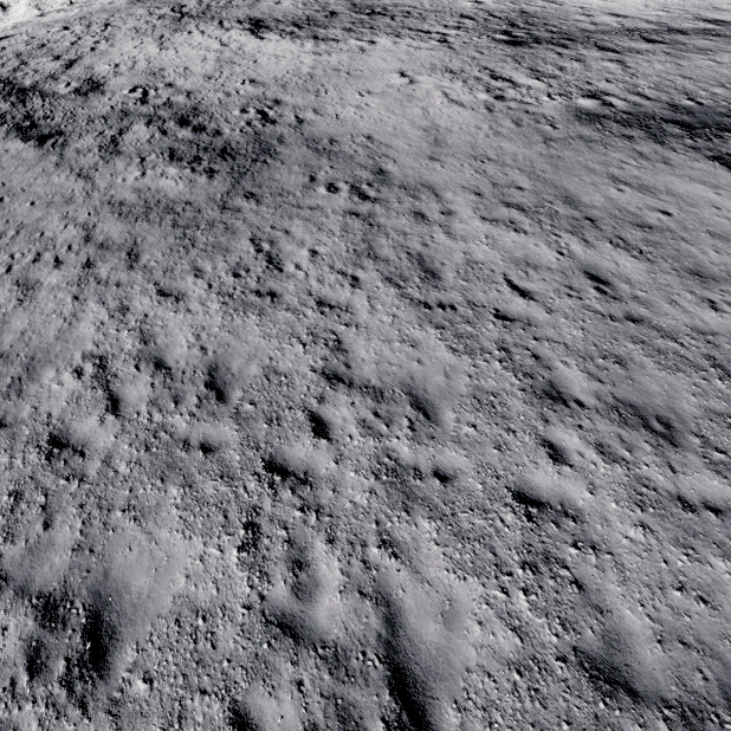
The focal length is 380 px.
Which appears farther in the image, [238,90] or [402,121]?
[238,90]

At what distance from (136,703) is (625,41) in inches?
1384

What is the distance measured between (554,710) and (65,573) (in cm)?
677

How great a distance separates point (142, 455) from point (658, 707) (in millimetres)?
8058

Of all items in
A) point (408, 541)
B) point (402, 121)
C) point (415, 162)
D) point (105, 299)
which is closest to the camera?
point (408, 541)

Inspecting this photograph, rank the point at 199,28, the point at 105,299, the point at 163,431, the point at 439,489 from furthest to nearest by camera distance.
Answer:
the point at 199,28 > the point at 105,299 > the point at 163,431 > the point at 439,489

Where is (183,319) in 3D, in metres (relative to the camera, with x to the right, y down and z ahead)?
(-4.24, -1.07, 8.81)

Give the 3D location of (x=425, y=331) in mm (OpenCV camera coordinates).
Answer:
(1315, -746, 8343)

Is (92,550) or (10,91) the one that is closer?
(92,550)

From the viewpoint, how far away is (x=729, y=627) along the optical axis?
492 centimetres

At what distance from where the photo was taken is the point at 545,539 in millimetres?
5632

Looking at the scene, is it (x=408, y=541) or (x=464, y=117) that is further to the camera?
(x=464, y=117)

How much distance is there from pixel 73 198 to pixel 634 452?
17238 mm

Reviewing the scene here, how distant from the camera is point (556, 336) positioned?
26.7ft

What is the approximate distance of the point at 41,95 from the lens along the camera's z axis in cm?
1986

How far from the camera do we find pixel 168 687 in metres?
4.71

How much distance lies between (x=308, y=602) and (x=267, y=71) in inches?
1027

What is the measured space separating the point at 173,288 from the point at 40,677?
763 cm

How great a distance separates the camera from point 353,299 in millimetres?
9075

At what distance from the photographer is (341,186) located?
497 inches

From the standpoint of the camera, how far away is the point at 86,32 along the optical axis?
95.1 feet

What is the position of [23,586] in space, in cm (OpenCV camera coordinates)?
(-493, 318, 546)

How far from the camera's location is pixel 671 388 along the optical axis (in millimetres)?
7226
